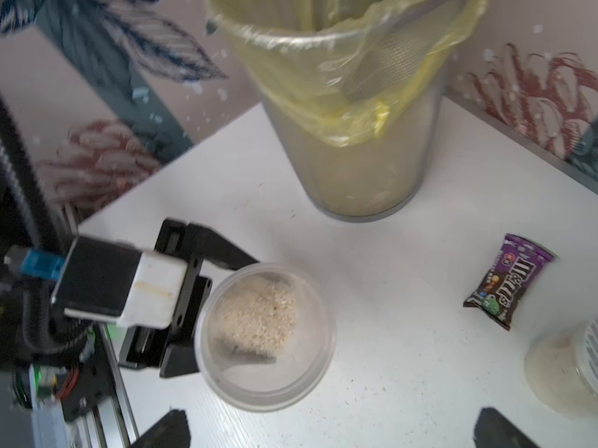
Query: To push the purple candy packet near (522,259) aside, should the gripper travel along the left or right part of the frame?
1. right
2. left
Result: 1.
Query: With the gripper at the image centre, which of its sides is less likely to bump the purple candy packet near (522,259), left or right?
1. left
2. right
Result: 1.
